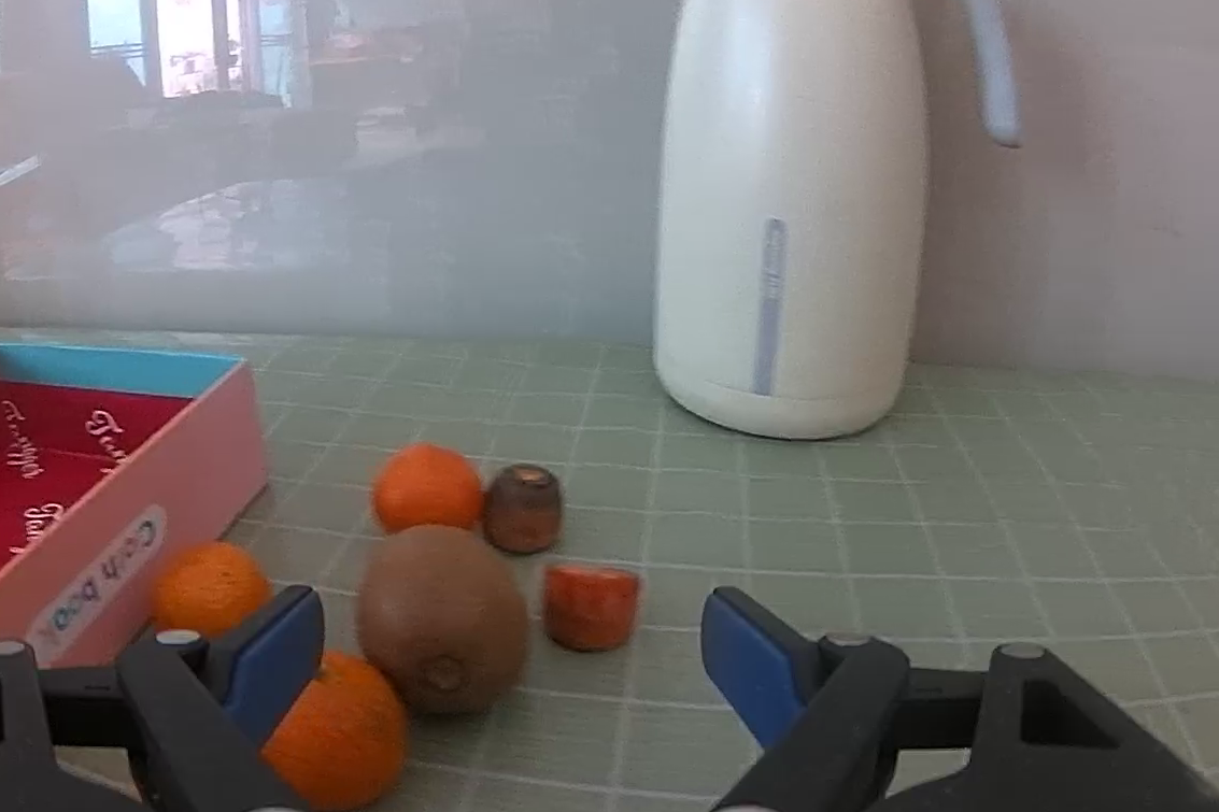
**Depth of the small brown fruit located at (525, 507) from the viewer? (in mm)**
276 mm.

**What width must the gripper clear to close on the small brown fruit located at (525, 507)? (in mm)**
29 mm.

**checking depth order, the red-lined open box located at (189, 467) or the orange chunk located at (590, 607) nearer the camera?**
The orange chunk.

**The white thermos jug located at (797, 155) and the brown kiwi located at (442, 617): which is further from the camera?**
The white thermos jug.

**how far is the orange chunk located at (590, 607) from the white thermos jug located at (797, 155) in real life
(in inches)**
7.8 in.

